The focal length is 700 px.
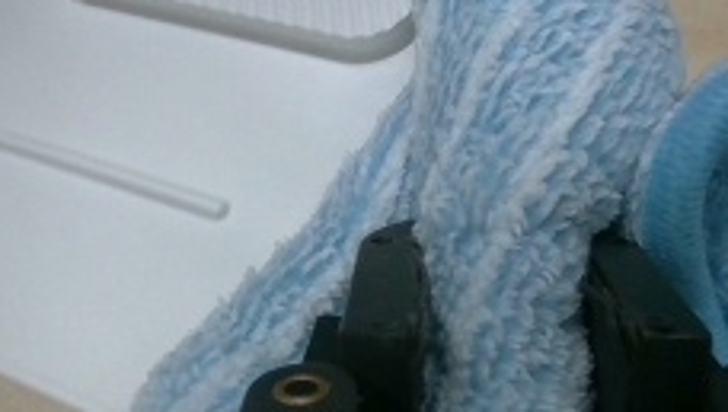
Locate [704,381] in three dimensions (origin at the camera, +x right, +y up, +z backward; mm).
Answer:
(34, -18, -66)

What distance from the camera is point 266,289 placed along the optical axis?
0.105 m

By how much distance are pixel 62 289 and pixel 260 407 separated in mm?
92

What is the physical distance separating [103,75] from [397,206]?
0.315 ft

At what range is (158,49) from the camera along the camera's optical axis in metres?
0.169

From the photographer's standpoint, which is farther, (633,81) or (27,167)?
(27,167)

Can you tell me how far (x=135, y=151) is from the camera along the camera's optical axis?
154 millimetres

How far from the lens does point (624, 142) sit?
0.091 metres

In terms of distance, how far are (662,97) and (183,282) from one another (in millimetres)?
93

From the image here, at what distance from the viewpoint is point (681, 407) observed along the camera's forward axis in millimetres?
67

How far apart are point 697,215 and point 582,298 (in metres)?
0.022

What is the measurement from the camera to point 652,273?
0.080 meters

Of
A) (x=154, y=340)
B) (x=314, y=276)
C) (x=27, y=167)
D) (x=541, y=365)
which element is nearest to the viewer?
(x=541, y=365)

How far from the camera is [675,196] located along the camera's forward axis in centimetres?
9.0

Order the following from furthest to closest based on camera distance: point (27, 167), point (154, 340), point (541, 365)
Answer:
point (27, 167) → point (154, 340) → point (541, 365)

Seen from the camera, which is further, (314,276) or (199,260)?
(199,260)

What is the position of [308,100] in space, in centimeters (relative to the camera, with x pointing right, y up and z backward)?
(-1.2, 2.3, -15.2)

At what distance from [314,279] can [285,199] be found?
40mm

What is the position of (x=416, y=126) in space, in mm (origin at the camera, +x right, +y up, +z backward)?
(8, 12, -105)

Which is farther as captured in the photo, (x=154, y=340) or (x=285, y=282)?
(x=154, y=340)

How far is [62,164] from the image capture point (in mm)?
157

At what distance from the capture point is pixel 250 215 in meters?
0.141

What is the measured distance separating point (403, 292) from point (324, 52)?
9.1cm
